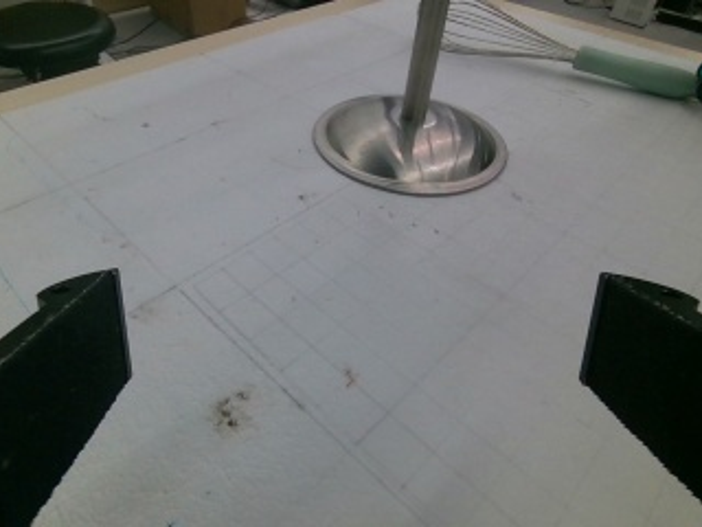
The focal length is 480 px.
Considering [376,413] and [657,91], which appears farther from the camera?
[657,91]

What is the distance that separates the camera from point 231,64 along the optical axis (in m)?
0.456

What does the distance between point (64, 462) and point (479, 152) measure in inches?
13.70

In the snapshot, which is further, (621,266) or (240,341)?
(621,266)

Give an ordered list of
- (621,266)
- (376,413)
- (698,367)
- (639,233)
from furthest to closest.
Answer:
1. (639,233)
2. (621,266)
3. (376,413)
4. (698,367)

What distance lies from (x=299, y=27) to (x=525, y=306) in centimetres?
43.6

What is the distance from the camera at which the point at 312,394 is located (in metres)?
0.211

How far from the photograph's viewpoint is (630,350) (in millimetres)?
87

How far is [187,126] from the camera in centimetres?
36.7

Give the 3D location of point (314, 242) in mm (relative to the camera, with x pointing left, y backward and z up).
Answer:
(22, -283, 12)

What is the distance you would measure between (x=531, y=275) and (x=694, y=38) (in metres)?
2.751

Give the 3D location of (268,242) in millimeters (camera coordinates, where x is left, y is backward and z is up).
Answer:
(49, -279, 12)

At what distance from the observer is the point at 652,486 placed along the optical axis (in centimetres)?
20.0

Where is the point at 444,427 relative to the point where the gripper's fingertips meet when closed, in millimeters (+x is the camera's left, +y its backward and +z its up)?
(-40, -94, -62)

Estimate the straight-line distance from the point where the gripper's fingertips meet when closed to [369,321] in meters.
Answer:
0.133

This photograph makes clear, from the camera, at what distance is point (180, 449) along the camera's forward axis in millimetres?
186

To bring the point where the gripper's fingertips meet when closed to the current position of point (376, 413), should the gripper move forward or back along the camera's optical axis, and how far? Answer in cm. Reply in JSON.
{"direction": "forward", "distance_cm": 9.5}

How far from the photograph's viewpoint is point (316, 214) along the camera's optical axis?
0.992 ft

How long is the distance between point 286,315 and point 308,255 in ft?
0.149

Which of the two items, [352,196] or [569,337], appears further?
[352,196]

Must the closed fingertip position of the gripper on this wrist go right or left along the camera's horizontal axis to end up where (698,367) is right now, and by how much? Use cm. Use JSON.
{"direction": "right", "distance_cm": 5.1}

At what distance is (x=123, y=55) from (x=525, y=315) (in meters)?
2.150

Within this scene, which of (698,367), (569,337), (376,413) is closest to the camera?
(698,367)

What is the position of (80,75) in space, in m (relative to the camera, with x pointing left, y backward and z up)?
(0.250, -0.417, 0.174)

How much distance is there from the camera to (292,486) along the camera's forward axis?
18.2 centimetres

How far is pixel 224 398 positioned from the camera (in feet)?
0.672

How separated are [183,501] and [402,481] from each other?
0.277ft
